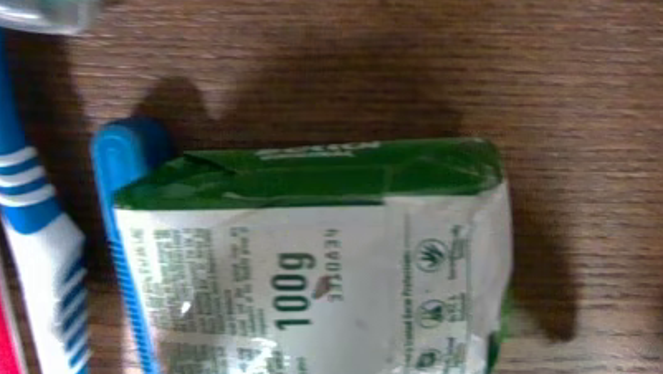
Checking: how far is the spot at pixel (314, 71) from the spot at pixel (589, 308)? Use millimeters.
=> About 67 mm
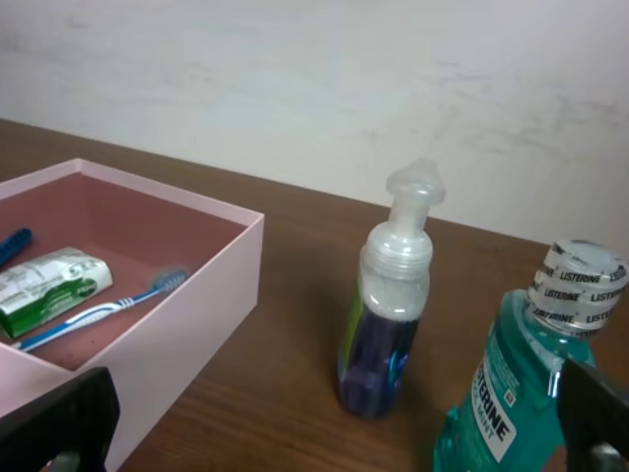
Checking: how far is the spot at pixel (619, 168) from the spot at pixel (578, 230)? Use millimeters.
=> About 95 mm
